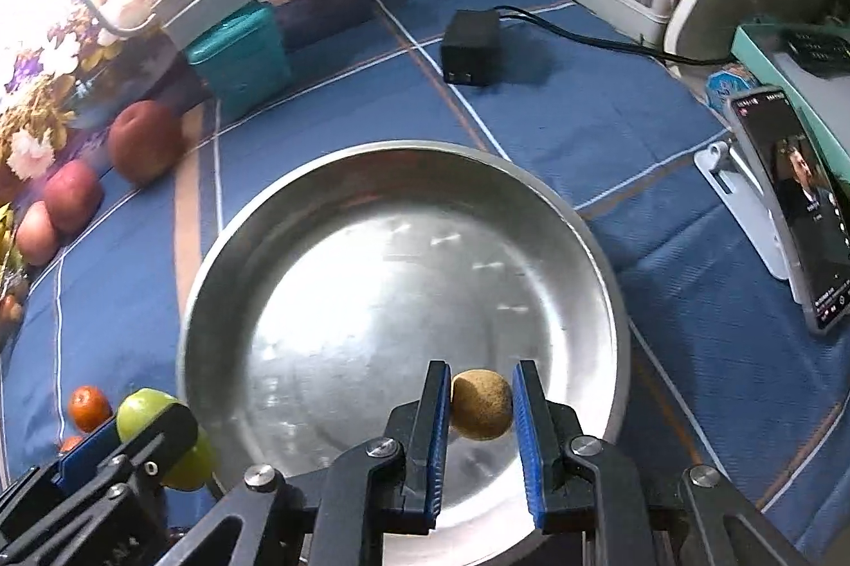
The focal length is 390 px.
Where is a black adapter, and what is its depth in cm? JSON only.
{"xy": [470, 36], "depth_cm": 26.2}
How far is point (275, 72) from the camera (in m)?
0.288
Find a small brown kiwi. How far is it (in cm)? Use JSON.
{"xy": [481, 404], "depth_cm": 11.6}
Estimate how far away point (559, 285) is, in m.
0.205
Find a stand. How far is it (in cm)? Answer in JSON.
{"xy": [750, 218], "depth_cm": 22.7}
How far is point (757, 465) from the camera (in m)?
0.162
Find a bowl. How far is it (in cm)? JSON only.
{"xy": [220, 267], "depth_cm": 19.8}
